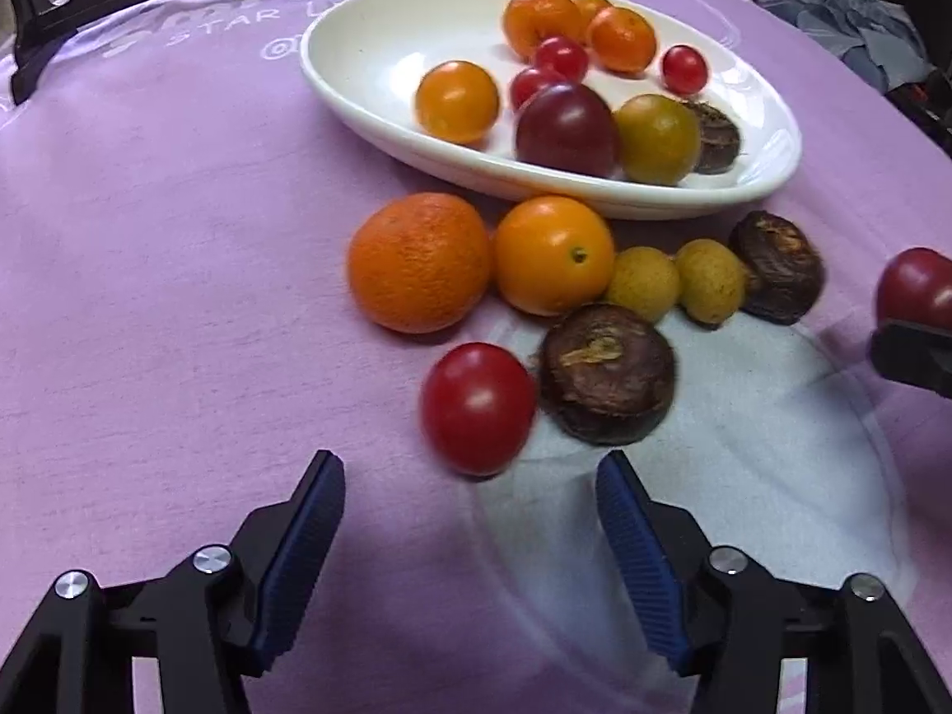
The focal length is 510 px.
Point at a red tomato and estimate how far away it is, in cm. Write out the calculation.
Position in the image: (478, 397)
Edge pixels: (435, 364), (520, 450)
Size in pixels = sqrt((520 - 435)^2 + (450 - 364)^2) = 121 px
Actual size ≈ 2.9 cm
Depth = focal length * actual size / size in pixels = 510 * 2.9 / 121 = 12.2 cm
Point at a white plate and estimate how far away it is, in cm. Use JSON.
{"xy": [368, 55], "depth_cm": 24.3}
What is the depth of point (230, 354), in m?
0.147
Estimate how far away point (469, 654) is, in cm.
10.4
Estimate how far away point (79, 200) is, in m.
0.183
